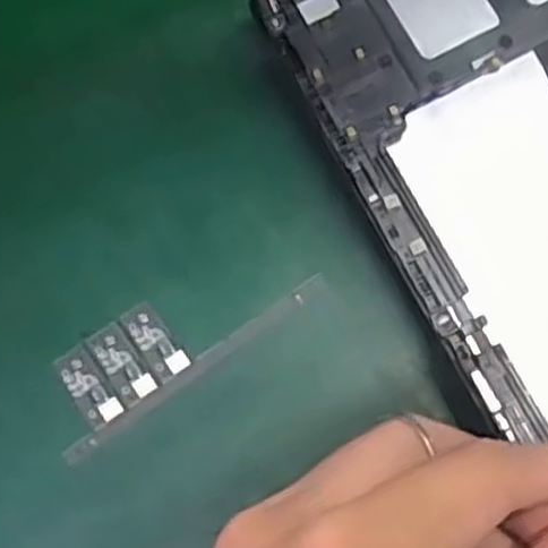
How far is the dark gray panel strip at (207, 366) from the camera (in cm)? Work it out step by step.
Edge pixels: (66, 460), (323, 281)
Real size ≈ 9.6 cm
Apparent size = sqrt((323 - 66)^2 + (460 - 281)^2) = 313 px
Focal length ≈ 870 px
Depth = focal length * real size / apparent size = 870 * 9.6 / 313 = 26.7 cm
